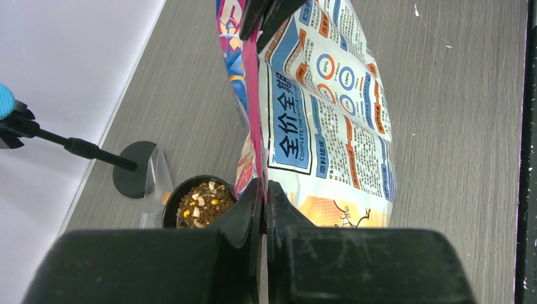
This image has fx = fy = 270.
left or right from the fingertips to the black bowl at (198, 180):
Left
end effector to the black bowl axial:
16.0 cm
